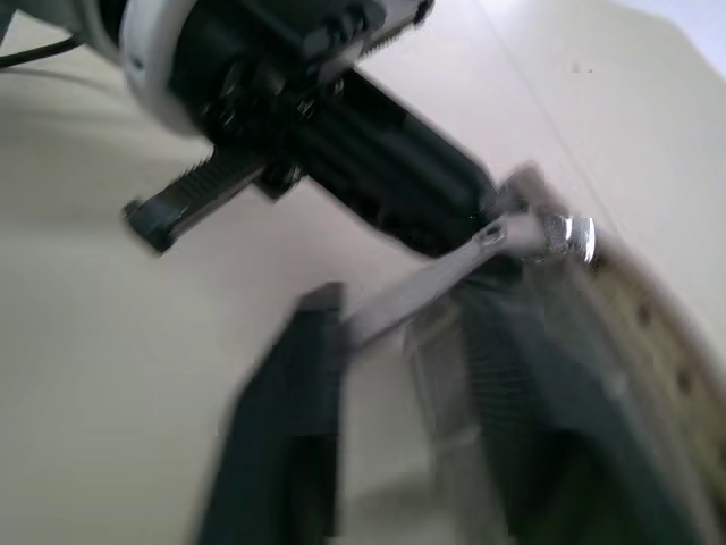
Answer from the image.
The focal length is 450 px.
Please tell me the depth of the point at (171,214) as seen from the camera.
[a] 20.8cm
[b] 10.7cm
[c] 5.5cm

b

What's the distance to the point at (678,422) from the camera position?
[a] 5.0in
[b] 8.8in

a

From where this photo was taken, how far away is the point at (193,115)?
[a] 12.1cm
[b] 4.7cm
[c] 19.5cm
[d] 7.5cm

a

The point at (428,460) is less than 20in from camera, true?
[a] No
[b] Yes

b

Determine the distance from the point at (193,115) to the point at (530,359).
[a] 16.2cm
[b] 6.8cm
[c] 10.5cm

c

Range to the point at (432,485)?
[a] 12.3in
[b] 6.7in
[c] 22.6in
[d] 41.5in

b

